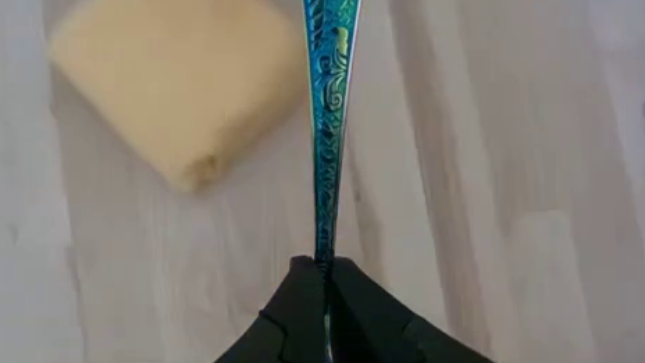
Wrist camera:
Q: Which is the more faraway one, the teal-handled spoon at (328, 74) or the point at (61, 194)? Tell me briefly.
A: Farther: the point at (61, 194)
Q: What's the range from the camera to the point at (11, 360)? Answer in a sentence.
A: The depth is 10.3in.
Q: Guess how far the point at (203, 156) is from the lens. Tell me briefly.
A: Roughly 9.8in.
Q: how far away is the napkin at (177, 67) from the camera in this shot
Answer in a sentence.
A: It's 9.8in away.
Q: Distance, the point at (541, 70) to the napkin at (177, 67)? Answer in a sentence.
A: That's roughly 9.6in.
